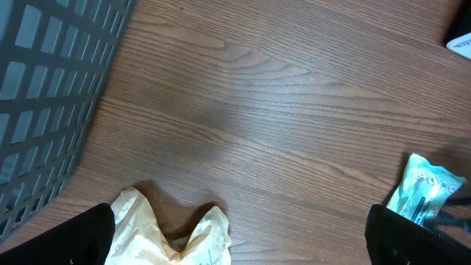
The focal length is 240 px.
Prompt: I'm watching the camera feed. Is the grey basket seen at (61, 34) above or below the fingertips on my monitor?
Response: In the picture, the grey basket seen at (61, 34) is above the fingertips.

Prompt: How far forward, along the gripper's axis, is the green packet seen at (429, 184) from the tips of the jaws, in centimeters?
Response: That'd be 23.5 cm.

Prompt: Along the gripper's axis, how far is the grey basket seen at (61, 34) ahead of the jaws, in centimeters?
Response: About 12.7 cm.

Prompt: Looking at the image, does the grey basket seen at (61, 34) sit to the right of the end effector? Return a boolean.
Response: false

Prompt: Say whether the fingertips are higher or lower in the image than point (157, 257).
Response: The fingertips are higher in the image.

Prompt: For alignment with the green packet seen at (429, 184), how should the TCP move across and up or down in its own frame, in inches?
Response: Move 12.1 in to the right and 6.7 in down.

